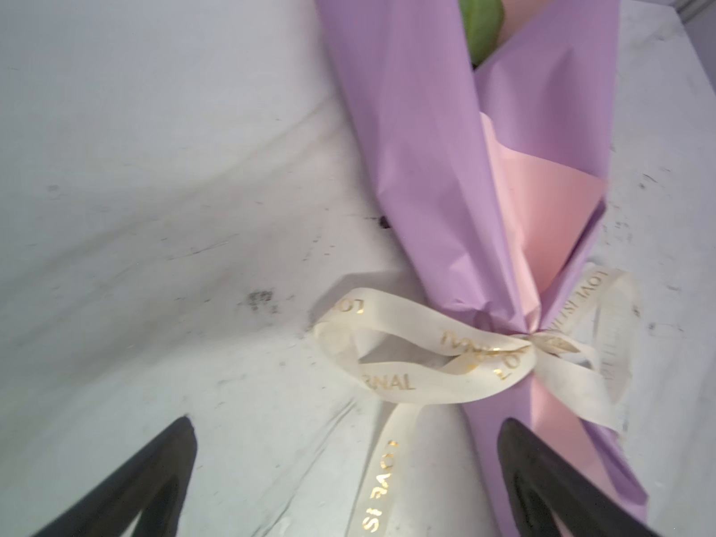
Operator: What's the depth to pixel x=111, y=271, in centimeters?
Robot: 18.2
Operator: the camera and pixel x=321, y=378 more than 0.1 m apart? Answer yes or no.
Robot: yes
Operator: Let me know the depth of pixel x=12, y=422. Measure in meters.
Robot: 0.154
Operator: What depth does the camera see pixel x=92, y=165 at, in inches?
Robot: 7.5
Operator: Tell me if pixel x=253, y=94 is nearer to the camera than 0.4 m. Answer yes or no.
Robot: yes
